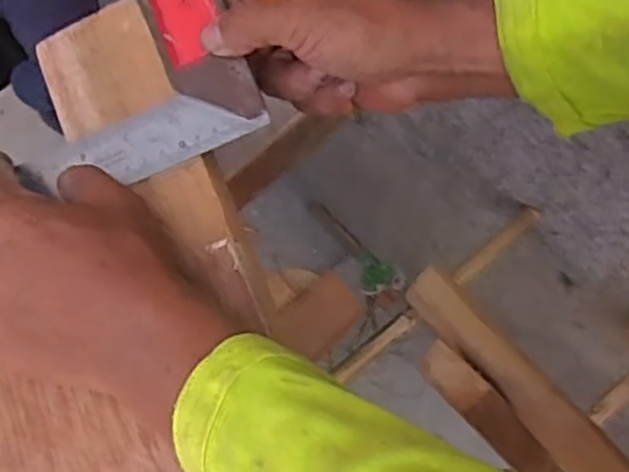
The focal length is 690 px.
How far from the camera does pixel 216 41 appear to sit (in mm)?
361

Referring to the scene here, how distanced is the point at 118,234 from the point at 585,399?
273.3 cm

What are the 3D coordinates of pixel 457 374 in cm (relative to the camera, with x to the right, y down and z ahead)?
(13.3, 12.9, 62.5)

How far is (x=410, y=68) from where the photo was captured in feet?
1.139

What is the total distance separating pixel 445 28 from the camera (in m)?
0.338

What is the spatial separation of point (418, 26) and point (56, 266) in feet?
0.646

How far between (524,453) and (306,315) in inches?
11.15

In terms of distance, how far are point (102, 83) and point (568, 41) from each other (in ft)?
0.771

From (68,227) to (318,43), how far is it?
0.142m

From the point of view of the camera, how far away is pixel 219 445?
24.3 cm

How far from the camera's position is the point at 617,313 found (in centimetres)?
202.0

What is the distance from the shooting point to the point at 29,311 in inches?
11.67

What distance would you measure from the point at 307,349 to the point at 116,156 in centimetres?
31.1

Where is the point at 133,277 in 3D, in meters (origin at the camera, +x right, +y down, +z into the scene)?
(-0.073, 0.018, 0.287)

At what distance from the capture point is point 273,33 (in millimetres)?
344

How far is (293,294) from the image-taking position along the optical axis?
2.067ft

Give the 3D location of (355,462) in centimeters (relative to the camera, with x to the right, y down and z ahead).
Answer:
(1.3, 7.3, 21.7)

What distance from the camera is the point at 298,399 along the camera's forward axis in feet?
0.797
